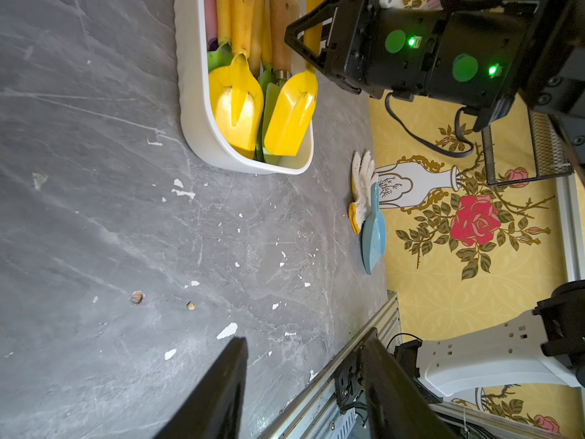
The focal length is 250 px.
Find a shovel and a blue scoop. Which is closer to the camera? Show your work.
Shovel: at (234, 87), depth ≈ 23.8 cm
Blue scoop: at (376, 224), depth ≈ 59.8 cm
Comparison: 23.8 < 59.8
Answer: shovel
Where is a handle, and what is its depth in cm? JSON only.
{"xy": [280, 57], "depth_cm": 28.9}
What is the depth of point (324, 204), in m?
0.468
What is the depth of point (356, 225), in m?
0.551
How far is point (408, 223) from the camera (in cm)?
74.2
